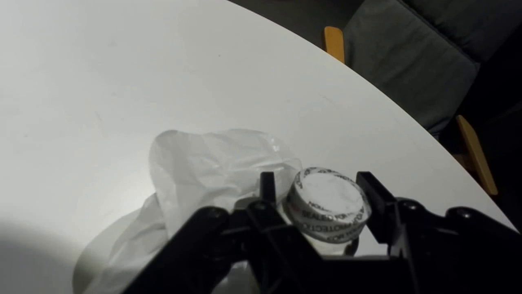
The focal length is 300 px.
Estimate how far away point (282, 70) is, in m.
0.345
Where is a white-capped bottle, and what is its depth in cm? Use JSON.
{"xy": [332, 196], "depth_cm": 14.4}
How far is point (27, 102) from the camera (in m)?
0.182
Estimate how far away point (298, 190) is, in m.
0.143
